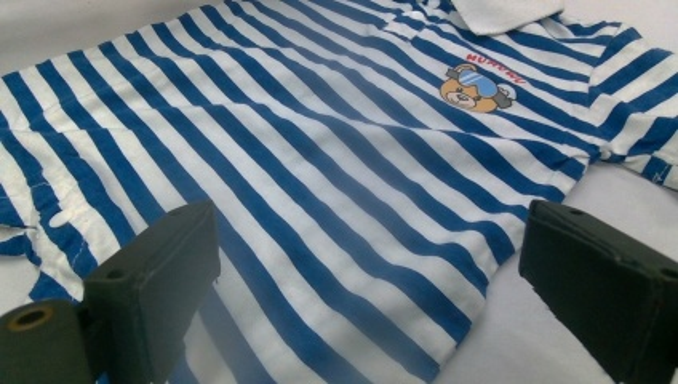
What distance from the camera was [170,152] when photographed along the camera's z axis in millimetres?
175

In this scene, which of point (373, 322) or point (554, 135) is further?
point (554, 135)

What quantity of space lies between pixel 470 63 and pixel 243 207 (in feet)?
0.510

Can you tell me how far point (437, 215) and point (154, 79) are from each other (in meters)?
0.183

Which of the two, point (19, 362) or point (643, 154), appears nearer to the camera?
point (19, 362)

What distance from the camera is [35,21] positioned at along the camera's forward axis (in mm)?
274

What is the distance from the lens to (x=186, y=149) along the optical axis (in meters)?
0.176

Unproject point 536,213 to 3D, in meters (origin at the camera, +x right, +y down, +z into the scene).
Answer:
(0.051, 0.005, 0.089)

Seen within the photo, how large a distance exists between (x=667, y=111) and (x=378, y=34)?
0.164 metres

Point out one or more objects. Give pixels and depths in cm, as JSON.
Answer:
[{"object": "romper", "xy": [320, 184], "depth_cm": 15.9}]

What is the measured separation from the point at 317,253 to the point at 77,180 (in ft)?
0.373

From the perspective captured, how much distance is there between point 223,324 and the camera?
121 mm

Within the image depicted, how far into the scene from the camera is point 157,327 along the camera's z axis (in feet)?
0.207

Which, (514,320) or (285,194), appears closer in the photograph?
(514,320)

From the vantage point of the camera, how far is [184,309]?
7.6 centimetres

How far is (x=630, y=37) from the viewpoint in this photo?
204 mm

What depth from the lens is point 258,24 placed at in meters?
0.250

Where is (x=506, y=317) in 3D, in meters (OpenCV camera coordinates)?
(0.059, 0.044, 0.122)
